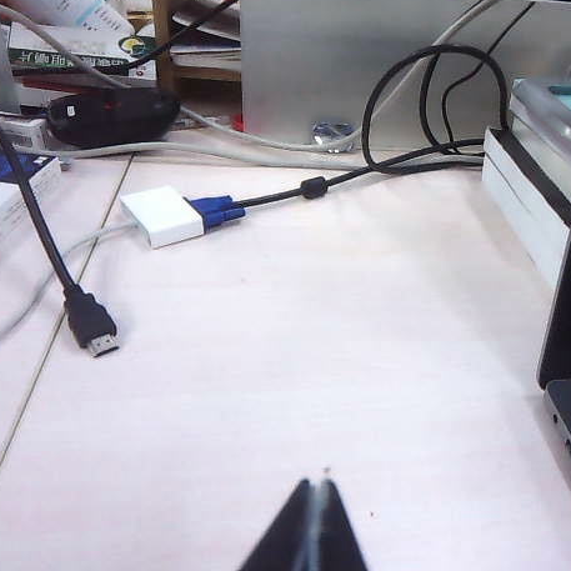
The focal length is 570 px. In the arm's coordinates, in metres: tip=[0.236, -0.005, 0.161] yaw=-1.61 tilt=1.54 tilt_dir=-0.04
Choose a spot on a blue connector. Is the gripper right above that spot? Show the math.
Blue connector: pixel (216, 211)
Going straight down, the gripper lands: below the picture
Error right in the picture ≈ -0.101 m
Error up in the picture ≈ 0.317 m
Picture right, in the arm's axes = (cos(yaw), sin(yaw)) = (cos(-1.61), sin(-1.61)) = (-0.039, -0.999)
Picture up, in the arm's axes = (-sin(yaw), cos(yaw)) = (0.999, -0.039)
Move = error right × picture right + error up × picture up = -0.101 × (-0.039, -0.999) + 0.317 × (0.999, -0.039) = (0.321, 0.089) m
Target = tip + move = (0.236, -0.005) + (0.321, 0.089) = (0.557, 0.084) m
Distance to move = √(0.321² + 0.089²) = 0.333 m
Lined up (within 0.02 m)? 0.333 ≥ 0.02, so no
